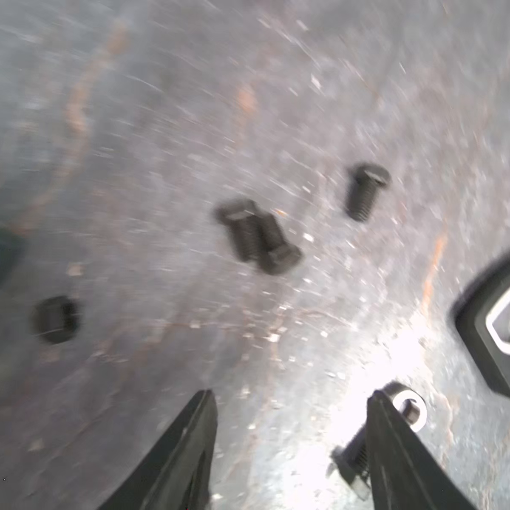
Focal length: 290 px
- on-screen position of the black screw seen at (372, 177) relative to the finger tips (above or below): Above.
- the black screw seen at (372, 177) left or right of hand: Right.
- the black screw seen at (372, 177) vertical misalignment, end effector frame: 4.3 cm up.
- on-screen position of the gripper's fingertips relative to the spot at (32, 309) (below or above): Below.
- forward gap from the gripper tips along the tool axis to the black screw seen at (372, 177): 12.0 cm.
